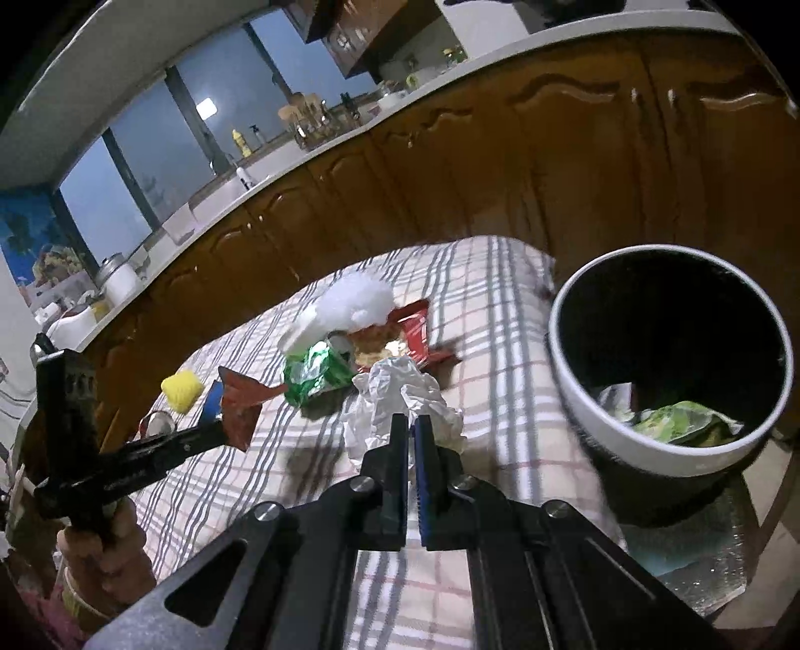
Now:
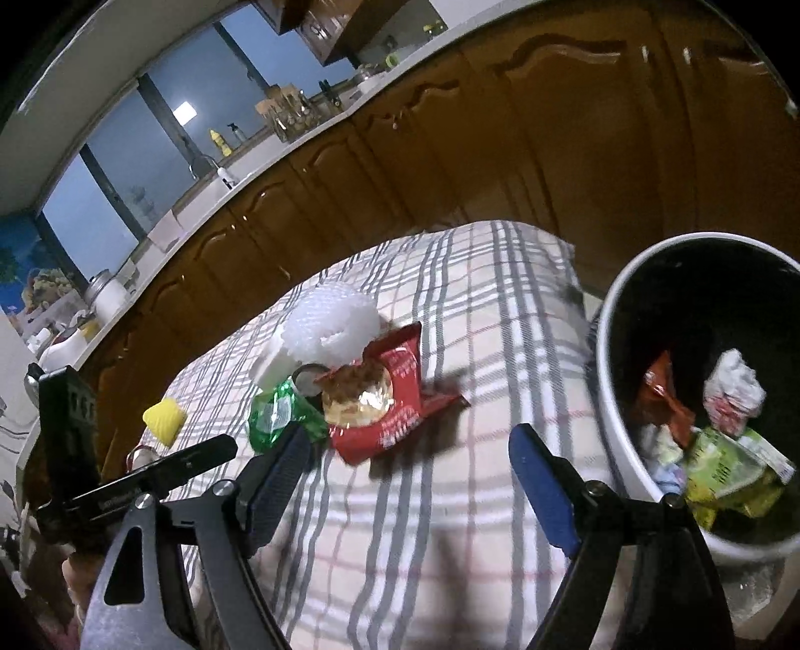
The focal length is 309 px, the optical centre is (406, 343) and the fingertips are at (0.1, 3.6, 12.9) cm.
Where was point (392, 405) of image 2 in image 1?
[406, 353]
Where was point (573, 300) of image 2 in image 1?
[546, 298]
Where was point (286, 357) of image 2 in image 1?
[318, 327]
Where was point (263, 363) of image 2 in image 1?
[292, 335]
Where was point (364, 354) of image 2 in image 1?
[387, 318]
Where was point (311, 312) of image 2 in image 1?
[342, 293]
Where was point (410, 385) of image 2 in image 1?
[420, 341]
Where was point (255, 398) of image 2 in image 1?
[286, 360]
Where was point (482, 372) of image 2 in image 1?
[471, 339]
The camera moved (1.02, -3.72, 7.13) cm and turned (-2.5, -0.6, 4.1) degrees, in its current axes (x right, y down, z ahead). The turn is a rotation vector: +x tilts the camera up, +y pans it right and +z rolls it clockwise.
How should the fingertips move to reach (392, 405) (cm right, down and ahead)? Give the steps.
In image 1: (406, 353)
Lens distortion: small
Corrected for the turn = (406, 353) rotated by (2.5, 0.6, -4.1) degrees = (409, 339)
Disparity in y = 339 - 405 = -66 px
Pixels from centre = 339 - 343 = -4 px
Depth = (focal length * move down - pixels from centre * move ahead) / disparity = (309 * (-3.72) - (-4) * 7.13) / (-66) = (-1149.48 - (-28.52)) / (-66) = -1120.96 / (-66) = 17.0 cm
Right of the camera = (x - centre x) * depth / focal length = (392 - 406) * 17.0 / 309 = -0.8 cm
Down from the camera = (y - centre y) * depth / focal length = (405 - 343) * 17.0 / 309 = 3.4 cm
From the fingertips = (right, down, depth) - fingertips = (-0.8, 3.4, 17.0) - (0.1, 3.6, 12.9) = (-0.9, -0.2, 4.1) cm
Would closing now pinch that exact spot? no
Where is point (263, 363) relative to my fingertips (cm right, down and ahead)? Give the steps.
In image 1: (292, 335)
Lens distortion: too large to triangulate
Depth ~ 30.0 cm
Right of the camera ~ -15.1 cm
Down from the camera ~ 2.1 cm
From the fingertips = (right, down, depth) - fingertips = (-15.1, 2.1, 30.0) - (0.1, 3.6, 12.9) = (-15.2, -1.5, 17.1) cm
Would closing now pinch that exact spot? no
